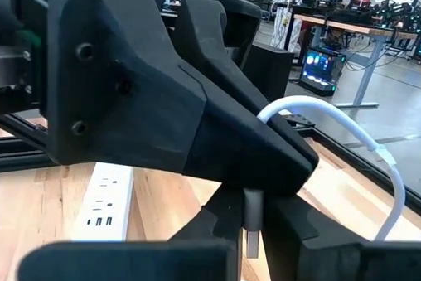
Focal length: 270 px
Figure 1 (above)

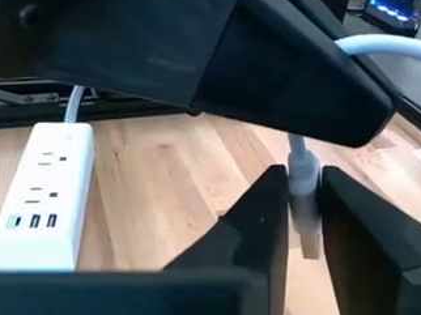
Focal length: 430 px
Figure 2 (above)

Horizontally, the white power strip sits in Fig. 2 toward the left.
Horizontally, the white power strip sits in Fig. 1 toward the left.
